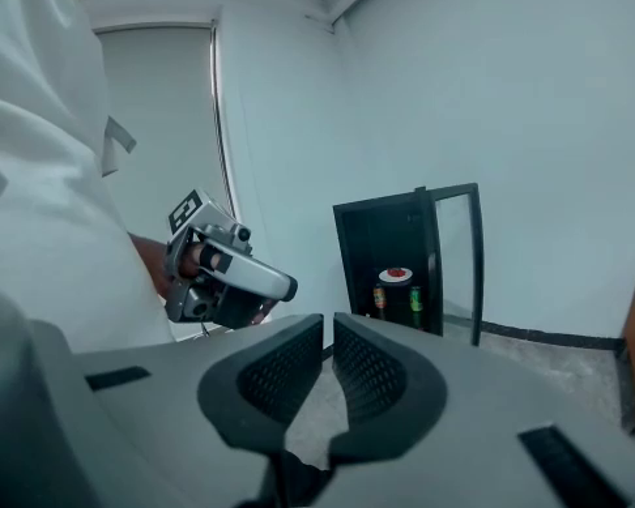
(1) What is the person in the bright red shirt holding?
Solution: The clothing is white, not red; they hold a gripper-like device
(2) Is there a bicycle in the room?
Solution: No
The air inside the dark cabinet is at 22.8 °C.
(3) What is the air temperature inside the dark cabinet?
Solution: 22.8 °C
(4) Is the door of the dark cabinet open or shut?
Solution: Open
(5) Give me the range from the camera to the plate at [396, 274]. Give it in cm. Number only.
Solution: 89.7
(6) For this image, determine the depth of the point at [281, 206]. Give it in cm. Number only.
Solution: 111.9
(7) Where along the depth axis is the point at [417, 120], counting from the camera in cm? Number only.
Solution: 98.6
